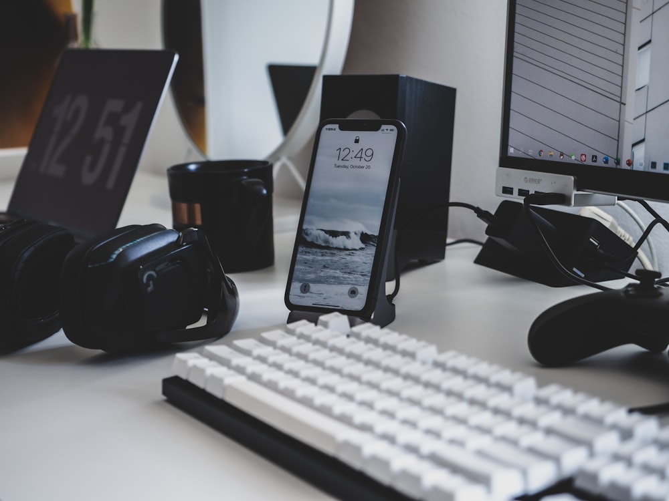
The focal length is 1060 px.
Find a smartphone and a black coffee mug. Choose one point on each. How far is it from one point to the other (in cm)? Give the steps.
Smartphone: pixel (346, 216), depth ≈ 80.3 cm
Black coffee mug: pixel (227, 209), depth ≈ 96.0 cm
Offset across the image ≈ 10.7 cm
Depth offset = 96.0 - 80.3 = 15.7 cm
Straight-line distance = √(offset across the image² + depth offset²) = √(10.7² + 15.7²) = 19.0 cm
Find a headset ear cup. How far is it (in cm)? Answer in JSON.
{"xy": [107, 288], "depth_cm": 72.1}
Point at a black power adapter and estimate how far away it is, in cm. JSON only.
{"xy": [561, 239], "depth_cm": 89.9}
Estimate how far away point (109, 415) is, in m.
0.662
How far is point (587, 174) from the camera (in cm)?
77.1
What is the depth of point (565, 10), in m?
0.792
